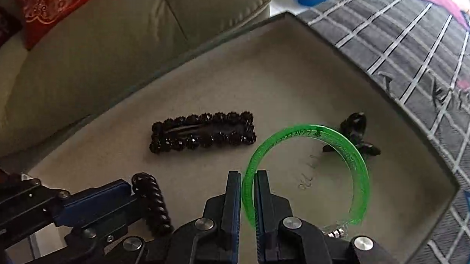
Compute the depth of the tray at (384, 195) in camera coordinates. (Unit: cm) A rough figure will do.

14 centimetres

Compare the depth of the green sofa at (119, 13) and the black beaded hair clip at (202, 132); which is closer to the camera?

the black beaded hair clip

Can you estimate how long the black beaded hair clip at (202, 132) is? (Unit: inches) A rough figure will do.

3 inches

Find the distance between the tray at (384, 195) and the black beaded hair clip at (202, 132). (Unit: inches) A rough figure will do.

6 inches

